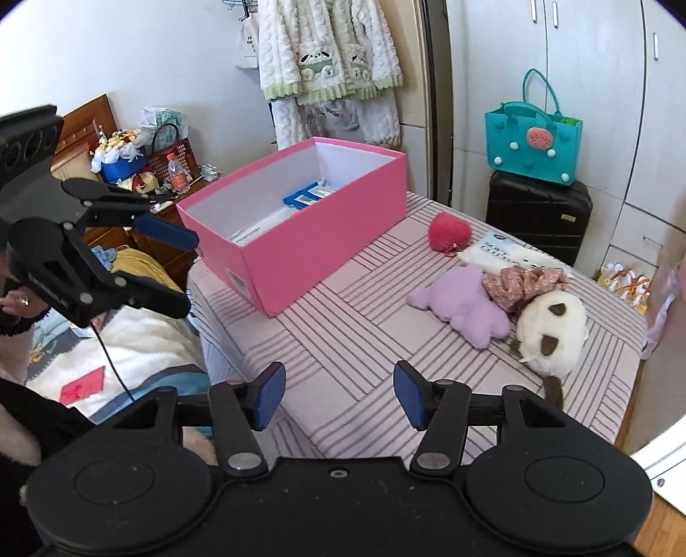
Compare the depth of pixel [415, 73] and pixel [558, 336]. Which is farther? pixel [415, 73]
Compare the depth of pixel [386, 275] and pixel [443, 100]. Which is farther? pixel [443, 100]
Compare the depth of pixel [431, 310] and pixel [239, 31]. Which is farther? pixel [239, 31]
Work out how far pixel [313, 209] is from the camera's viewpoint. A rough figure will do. approximately 34 centimetres
